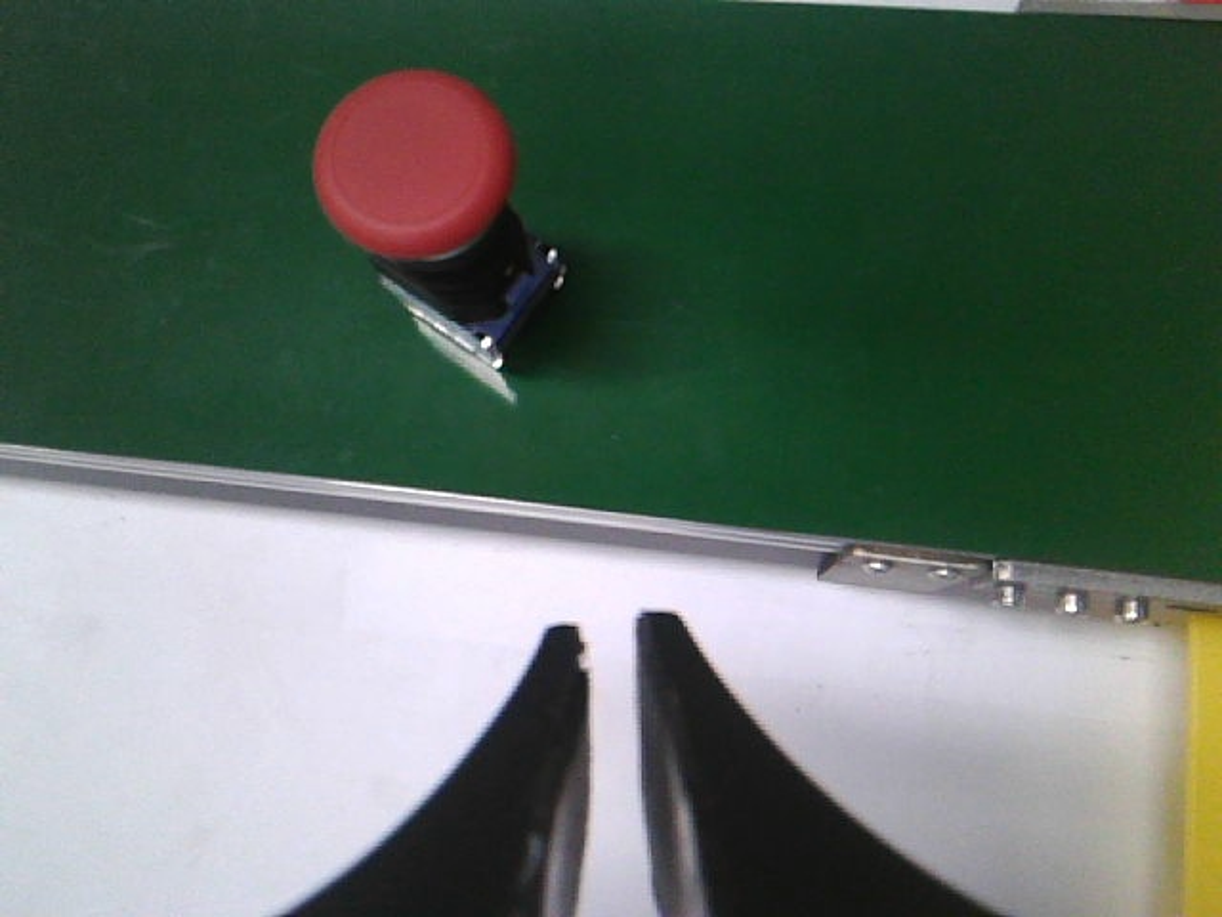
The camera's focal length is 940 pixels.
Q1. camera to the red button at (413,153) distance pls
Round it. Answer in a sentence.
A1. Its depth is about 17 cm.

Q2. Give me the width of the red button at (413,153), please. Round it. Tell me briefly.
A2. Roughly 4 cm.

